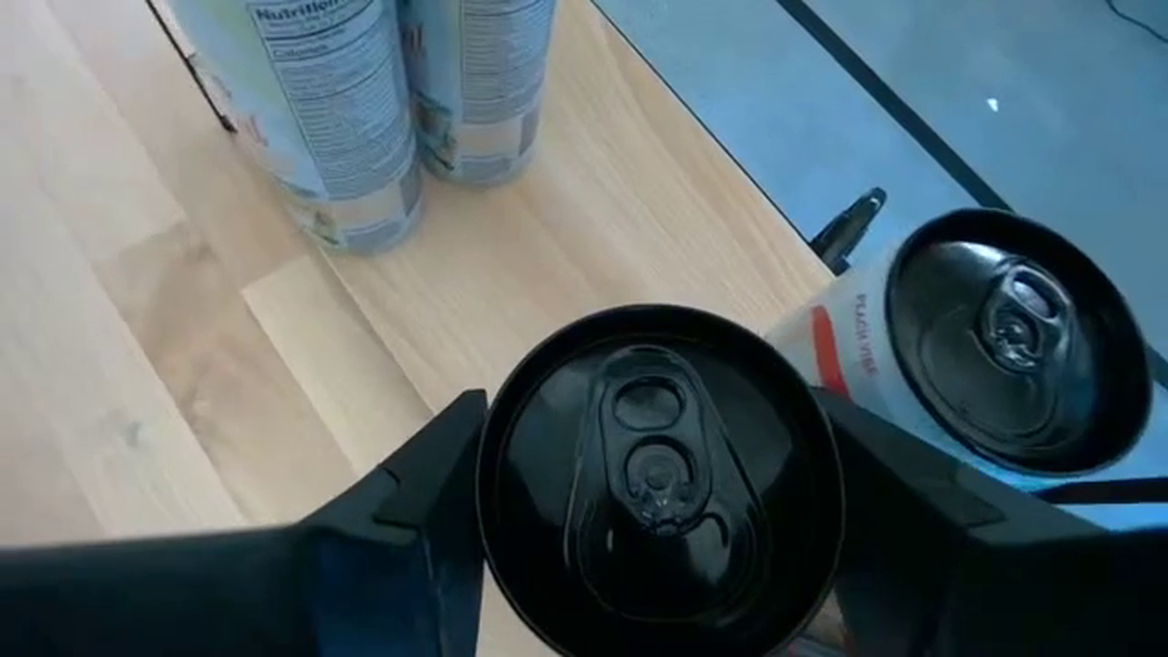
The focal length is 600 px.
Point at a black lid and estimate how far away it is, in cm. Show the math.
Pixel: (663, 490)
Edges: (479, 480), (840, 480)
Size in pixels = 840 - 479 = 361 px
True size ≈ 5.4 cm
Distance from the camera = focal length × true size / size in pixels = 600 × 5.4 / 361 = 9.0 cm
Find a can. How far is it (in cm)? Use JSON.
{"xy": [298, 57], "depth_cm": 15.1}
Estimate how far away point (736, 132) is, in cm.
147.5
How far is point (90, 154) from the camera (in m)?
0.297
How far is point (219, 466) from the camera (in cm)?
26.2
